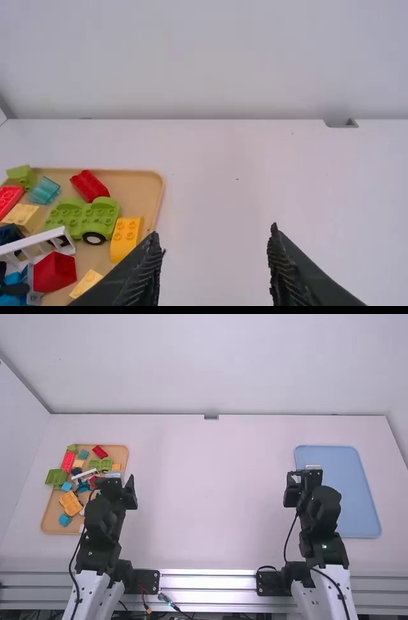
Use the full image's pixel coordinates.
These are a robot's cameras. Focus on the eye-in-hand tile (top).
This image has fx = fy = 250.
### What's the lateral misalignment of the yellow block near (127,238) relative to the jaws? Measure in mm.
left by 104 mm

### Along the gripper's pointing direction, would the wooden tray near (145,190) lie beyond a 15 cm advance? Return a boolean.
true

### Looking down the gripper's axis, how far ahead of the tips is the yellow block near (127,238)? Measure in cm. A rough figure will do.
16 cm

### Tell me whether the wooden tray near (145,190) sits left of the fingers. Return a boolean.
true

